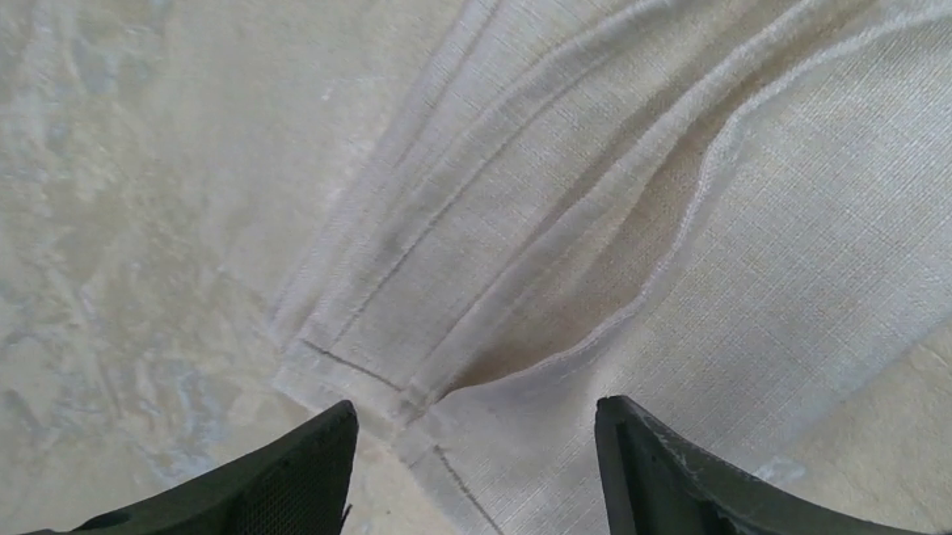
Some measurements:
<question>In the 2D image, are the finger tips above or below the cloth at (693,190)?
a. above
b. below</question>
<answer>b.</answer>
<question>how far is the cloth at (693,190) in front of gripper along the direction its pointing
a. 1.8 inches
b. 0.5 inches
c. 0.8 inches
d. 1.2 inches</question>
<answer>a.</answer>
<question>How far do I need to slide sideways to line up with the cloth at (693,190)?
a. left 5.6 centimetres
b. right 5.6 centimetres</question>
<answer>b.</answer>
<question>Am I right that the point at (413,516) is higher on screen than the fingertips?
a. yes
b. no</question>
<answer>b.</answer>
